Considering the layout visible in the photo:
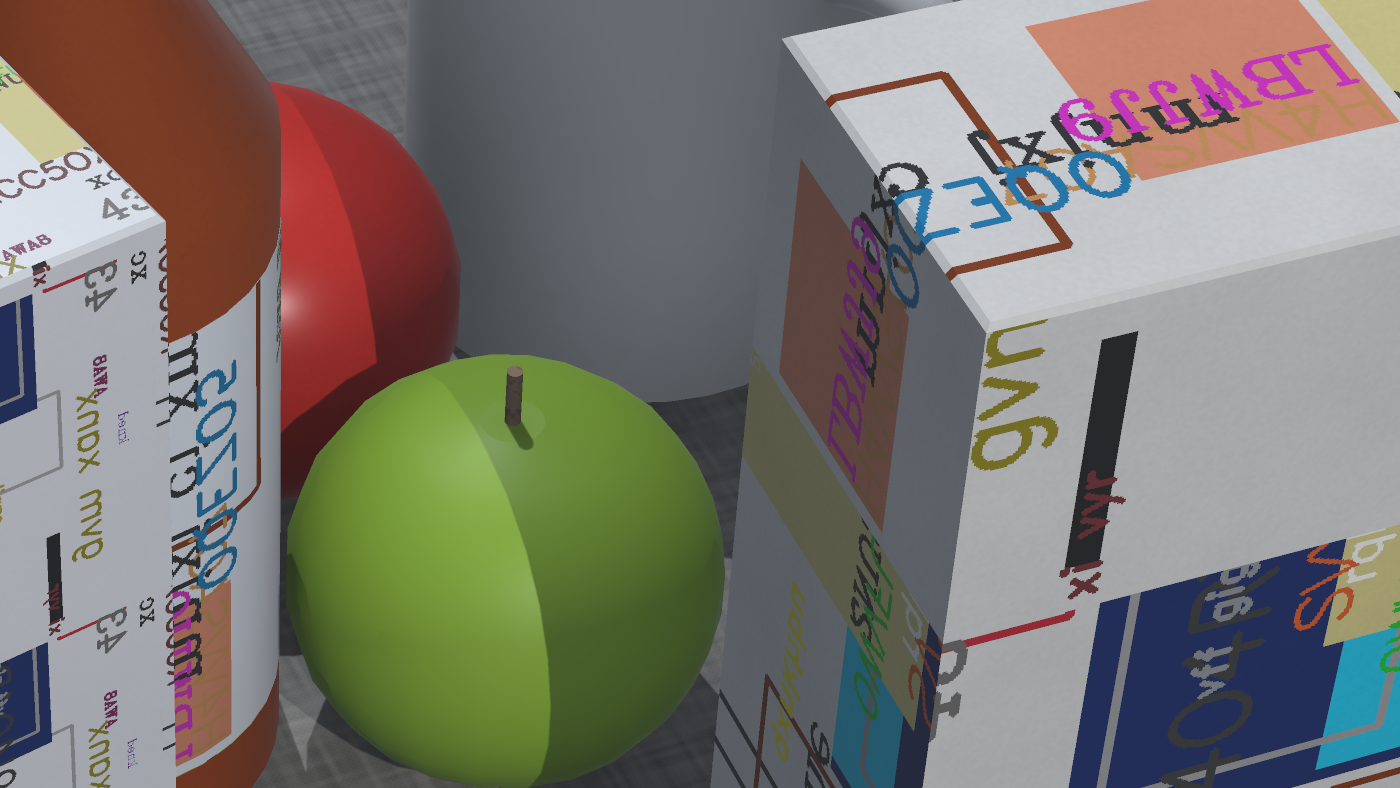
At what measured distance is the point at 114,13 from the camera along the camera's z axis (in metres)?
0.626

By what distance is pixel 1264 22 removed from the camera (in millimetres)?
553

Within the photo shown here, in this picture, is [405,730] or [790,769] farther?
[405,730]

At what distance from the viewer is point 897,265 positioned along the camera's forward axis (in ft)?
1.729

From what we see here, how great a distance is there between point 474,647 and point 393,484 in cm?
2.8

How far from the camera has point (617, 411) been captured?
709mm

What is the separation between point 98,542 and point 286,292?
0.142 metres

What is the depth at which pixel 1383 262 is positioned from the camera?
52.7cm

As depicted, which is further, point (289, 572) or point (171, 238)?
point (289, 572)

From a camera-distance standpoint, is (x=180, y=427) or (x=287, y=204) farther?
(x=287, y=204)

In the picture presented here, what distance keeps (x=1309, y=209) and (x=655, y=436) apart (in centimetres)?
20.1

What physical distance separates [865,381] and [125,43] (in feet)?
0.452

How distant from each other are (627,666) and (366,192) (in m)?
0.098

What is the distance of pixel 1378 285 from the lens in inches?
20.84

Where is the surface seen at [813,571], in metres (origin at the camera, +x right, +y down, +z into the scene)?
(0.014, 0.022, 0.575)

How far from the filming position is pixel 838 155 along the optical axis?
53.7 cm

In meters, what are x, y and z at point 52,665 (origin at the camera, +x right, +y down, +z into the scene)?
(-0.086, 0.036, 0.603)

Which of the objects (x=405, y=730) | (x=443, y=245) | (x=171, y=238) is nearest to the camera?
(x=171, y=238)

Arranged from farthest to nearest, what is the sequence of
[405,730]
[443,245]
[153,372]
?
1. [443,245]
2. [405,730]
3. [153,372]

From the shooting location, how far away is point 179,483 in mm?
667

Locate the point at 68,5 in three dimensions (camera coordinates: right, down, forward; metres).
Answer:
(-0.086, -0.053, 0.623)

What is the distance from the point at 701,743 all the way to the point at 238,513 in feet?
0.323

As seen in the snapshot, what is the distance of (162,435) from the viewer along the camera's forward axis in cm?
59.0
